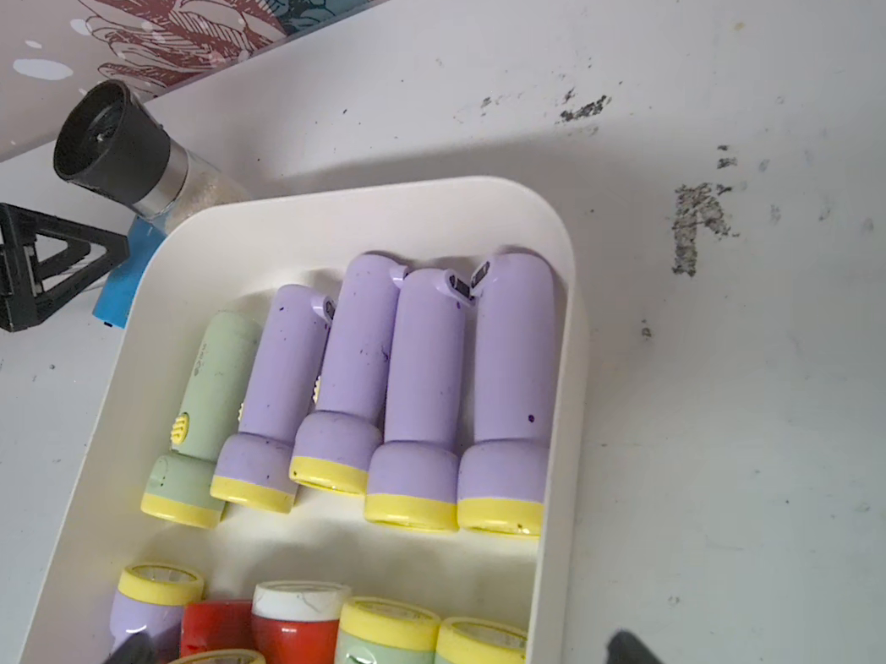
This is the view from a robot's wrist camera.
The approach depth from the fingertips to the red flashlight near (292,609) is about 116 millimetres.
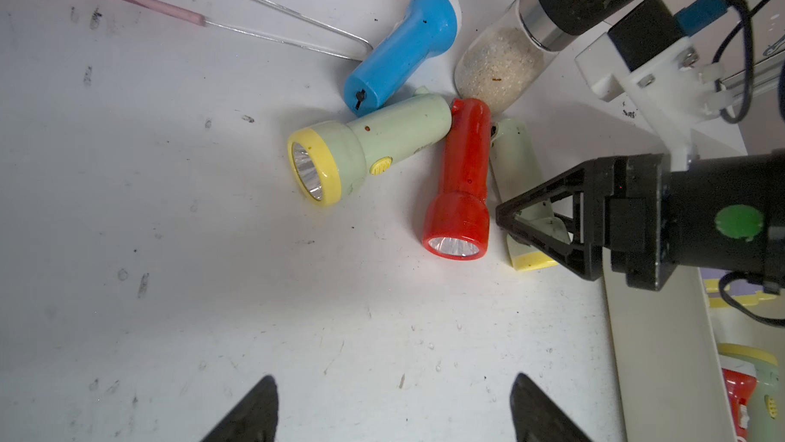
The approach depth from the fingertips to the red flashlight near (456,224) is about 105 millimetres.
